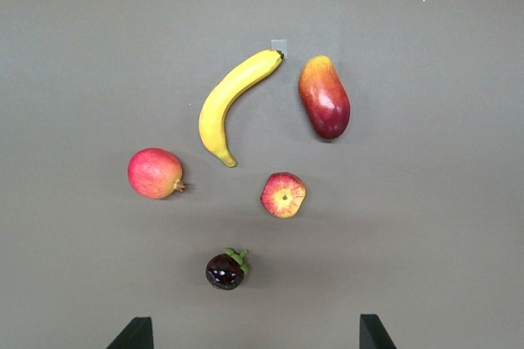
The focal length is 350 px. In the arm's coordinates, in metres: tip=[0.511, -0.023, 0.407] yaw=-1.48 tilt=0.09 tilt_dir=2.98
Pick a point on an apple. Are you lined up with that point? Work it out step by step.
Apple: pixel (283, 194)
Going straight down, the gripper lands at: (279, 190)
Offset right in the image ≈ 0.007 m
Offset up in the image ≈ -0.006 m
Image right, in the arm's axes = (cos(yaw), sin(yaw)) = (cos(-1.48), sin(-1.48)) = (0.091, -0.996)
Image up, in the arm's axes = (-sin(yaw), cos(yaw)) = (0.996, 0.091)
Move = offset right · image right + offset up · image up = 0.007 · (0.091, -0.996) + (-0.006) · (0.996, 0.091) = (-0.005, -0.008) m
Goal = tip + move = (0.511, -0.023) + (-0.005, -0.008) = (0.506, -0.031) m
Length of the move = √((-0.005)² + (-0.008)²) = 0.009 m
Lined up (within 0.02 m)? 0.009 < 0.02, so yes
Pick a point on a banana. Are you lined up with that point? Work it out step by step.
Banana: pixel (231, 101)
Going straight down, the gripper lands at: (279, 190)
Offset right in the image ≈ -0.069 m
Offset up in the image ≈ 0.132 m
Image right, in the arm's axes = (cos(yaw), sin(yaw)) = (cos(-1.48), sin(-1.48)) = (0.091, -0.996)
Image up, in the arm's axes = (-sin(yaw), cos(yaw)) = (0.996, 0.091)
Move = offset right · image right + offset up · image up = -0.069 · (0.091, -0.996) + 0.132 · (0.996, 0.091) = (0.125, 0.081) m
Goal = tip + move = (0.511, -0.023) + (0.125, 0.081) = (0.636, 0.058) m
Length of the move = √(0.125² + 0.081²) = 0.149 m
Lined up (within 0.02 m)? 0.149 ≥ 0.02, so no
